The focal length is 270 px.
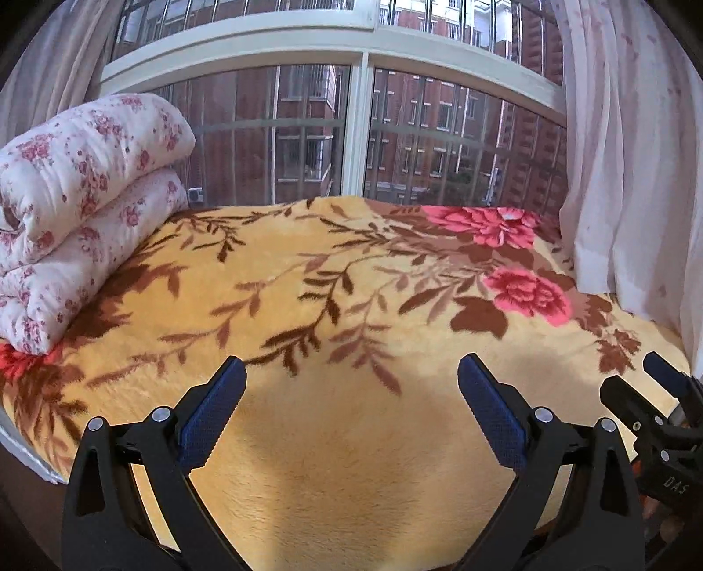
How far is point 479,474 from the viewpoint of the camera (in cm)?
14.9

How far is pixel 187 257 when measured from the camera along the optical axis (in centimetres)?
38.7

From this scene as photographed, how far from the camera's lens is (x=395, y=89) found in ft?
2.017

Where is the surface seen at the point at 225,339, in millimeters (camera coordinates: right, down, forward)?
(-142, 60, 272)

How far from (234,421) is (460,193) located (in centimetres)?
85.6

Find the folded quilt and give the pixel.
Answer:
(84, 211)

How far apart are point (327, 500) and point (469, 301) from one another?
0.338 metres

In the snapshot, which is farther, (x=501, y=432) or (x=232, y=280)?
(x=232, y=280)

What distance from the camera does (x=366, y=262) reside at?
1.467 feet

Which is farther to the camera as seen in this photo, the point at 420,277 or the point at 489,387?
the point at 420,277

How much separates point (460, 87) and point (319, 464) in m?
0.913

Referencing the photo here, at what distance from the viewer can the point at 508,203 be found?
807 millimetres

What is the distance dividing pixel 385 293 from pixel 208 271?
266 mm

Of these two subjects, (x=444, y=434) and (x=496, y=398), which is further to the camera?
(x=444, y=434)

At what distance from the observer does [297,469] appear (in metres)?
0.155

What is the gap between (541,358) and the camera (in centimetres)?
28.4

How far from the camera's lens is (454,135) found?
69.2 centimetres

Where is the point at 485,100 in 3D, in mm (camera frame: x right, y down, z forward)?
(408, -573, 619)
